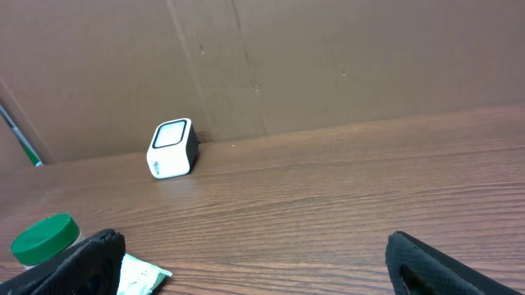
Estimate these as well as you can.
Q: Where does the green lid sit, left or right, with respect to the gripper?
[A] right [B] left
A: [B]
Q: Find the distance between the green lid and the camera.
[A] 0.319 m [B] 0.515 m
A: [A]
